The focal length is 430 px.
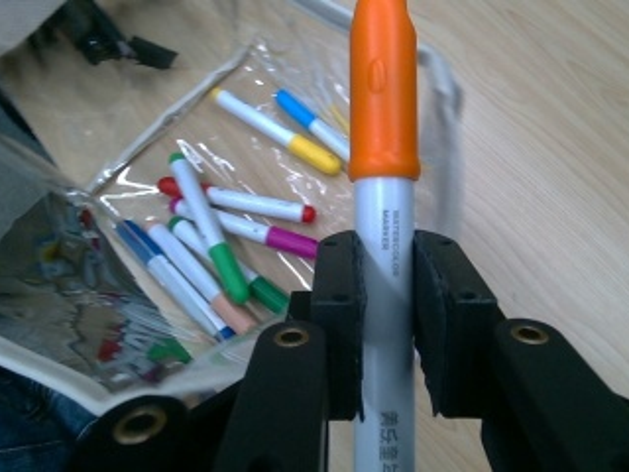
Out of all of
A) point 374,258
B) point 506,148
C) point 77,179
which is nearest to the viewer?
point 374,258

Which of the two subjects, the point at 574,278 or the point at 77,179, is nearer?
the point at 574,278

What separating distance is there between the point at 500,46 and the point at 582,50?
0.07 m

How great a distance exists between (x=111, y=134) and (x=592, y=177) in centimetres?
41.9

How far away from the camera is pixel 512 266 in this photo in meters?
0.32

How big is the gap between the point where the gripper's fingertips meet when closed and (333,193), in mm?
248

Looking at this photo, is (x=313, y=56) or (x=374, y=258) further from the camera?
(x=313, y=56)

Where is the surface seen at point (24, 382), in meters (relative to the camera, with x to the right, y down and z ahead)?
(-0.227, 0.115, 0.352)

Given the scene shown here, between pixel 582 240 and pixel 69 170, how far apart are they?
1.433 ft

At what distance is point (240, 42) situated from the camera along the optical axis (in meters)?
0.41

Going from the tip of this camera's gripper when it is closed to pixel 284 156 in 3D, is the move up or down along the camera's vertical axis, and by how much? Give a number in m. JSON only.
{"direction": "up", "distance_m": 0.075}

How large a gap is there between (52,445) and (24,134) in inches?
10.76

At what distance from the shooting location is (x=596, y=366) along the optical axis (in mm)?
295

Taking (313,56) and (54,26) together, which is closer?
(313,56)

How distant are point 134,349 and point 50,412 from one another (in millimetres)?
81

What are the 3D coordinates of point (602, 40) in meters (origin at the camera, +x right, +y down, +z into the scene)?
(0.265, -0.180, 0.370)

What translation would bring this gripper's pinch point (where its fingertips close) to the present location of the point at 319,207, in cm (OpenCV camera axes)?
(-1.3, -3.0, 24.2)

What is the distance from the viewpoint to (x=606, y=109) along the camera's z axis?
351 millimetres

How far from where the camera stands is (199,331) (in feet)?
1.10

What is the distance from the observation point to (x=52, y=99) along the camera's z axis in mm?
416

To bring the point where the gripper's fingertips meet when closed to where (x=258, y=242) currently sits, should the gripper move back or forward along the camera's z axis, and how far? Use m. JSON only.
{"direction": "forward", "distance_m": 0.239}

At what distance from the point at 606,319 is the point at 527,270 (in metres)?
0.07

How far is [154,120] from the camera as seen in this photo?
397 millimetres

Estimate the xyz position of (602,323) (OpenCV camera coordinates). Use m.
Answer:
(0.216, 0.066, 0.303)

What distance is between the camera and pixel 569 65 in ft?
1.20

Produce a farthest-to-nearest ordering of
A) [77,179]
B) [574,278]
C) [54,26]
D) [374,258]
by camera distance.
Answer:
1. [54,26]
2. [77,179]
3. [574,278]
4. [374,258]

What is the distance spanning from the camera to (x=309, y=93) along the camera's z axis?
38.8 cm
